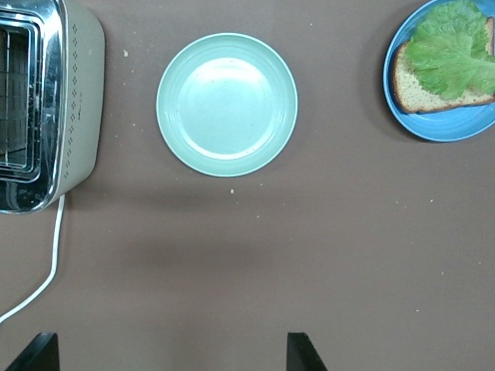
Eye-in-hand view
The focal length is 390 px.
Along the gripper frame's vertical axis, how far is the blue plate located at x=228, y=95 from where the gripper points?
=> Up by 17.1 centimeters.
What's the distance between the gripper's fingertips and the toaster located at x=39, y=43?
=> 33.1 centimeters.
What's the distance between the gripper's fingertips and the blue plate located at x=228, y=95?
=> 44.8 centimeters.
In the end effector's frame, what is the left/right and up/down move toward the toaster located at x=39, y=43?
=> Left by 14.6 centimeters, then up by 19.1 centimeters.
